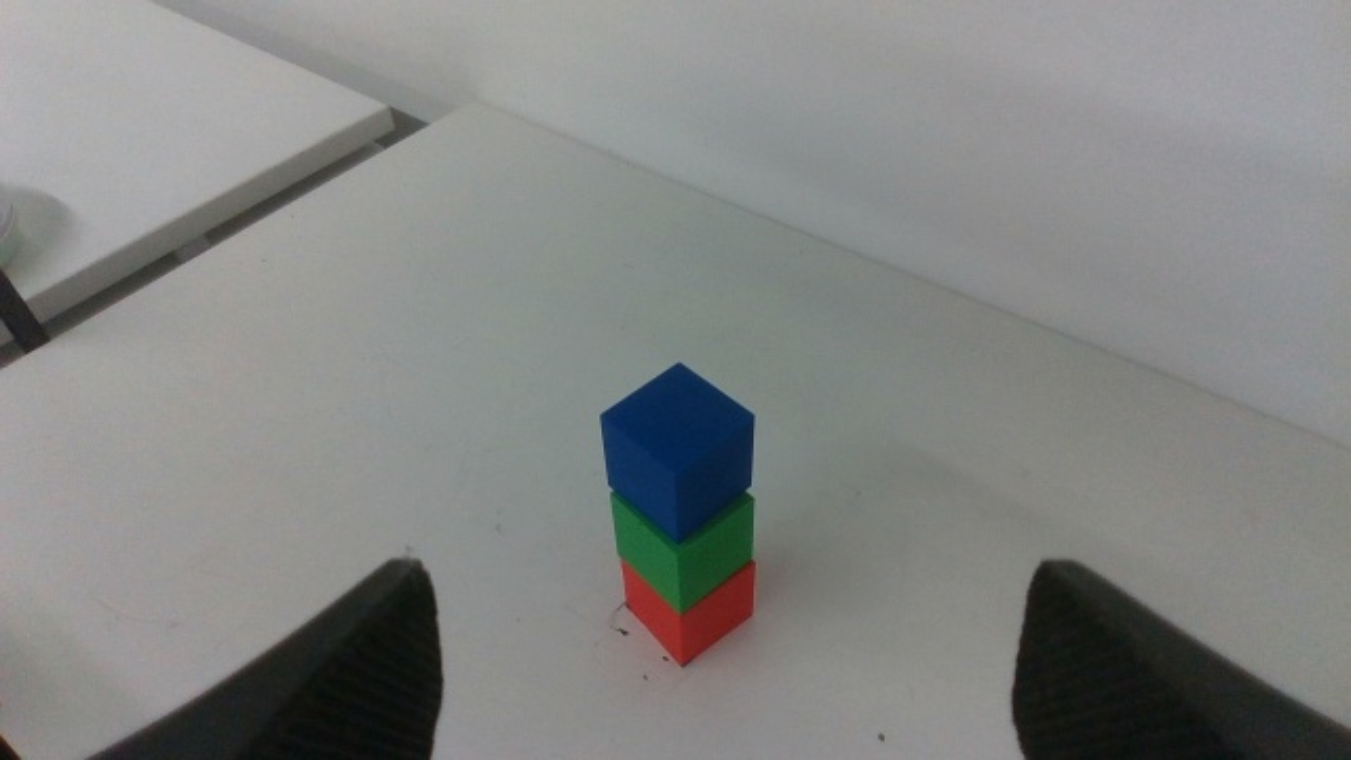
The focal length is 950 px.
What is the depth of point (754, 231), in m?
0.780
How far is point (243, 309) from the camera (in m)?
0.712
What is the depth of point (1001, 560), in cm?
55.8
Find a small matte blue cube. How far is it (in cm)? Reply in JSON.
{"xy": [678, 431], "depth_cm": 41.4}
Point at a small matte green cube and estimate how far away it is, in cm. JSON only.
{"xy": [682, 568], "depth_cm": 44.0}
